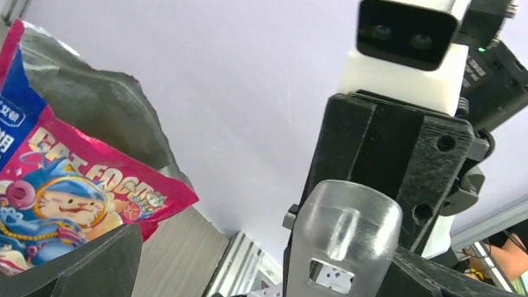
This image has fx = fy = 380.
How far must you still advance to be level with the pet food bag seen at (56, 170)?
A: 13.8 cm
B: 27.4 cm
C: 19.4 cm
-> C: 19.4 cm
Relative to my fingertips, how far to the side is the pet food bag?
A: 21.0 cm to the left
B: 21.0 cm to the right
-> A: 21.0 cm to the left
